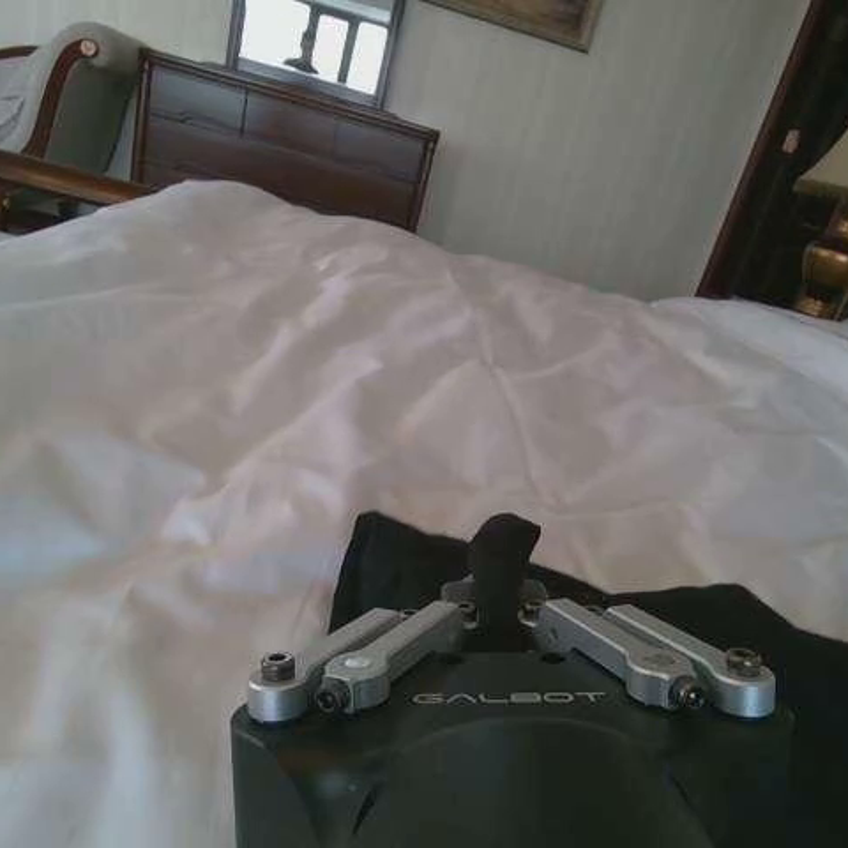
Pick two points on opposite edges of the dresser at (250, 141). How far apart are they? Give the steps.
Actual span ≈ 113.0 cm
Endpoints: (138, 115), (425, 183)
Span in the image = √((425 - 138)² + (183 - 115)²) = 295 px
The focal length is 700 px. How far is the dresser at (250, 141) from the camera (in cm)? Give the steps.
Distance from the camera = focal length · actual span / span in the image = 700 · 113.0 / 295 = 268.1 cm
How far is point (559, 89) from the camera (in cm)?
324.4
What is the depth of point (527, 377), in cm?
67.0
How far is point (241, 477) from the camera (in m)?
0.37
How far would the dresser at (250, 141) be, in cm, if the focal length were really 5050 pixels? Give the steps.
Distance from the camera = focal length · actual span / span in the image = 5050 · 113.0 / 295 = 1934.4 cm
